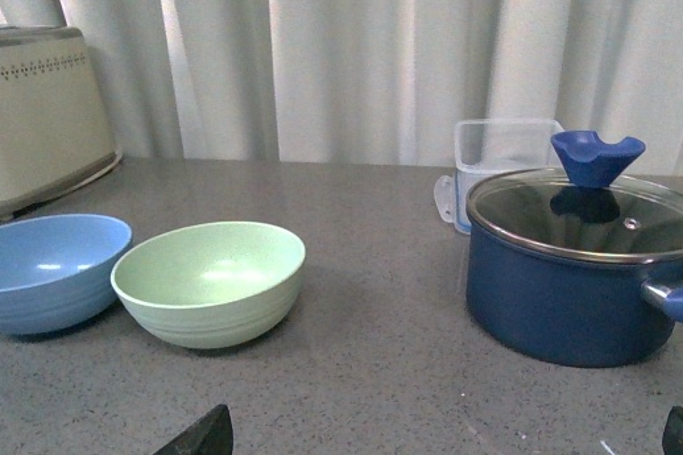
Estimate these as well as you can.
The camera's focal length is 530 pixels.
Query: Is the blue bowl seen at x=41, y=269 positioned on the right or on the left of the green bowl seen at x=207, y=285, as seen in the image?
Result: left
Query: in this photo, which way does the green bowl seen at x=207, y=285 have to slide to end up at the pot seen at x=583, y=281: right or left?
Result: right
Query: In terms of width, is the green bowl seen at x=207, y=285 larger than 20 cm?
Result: no
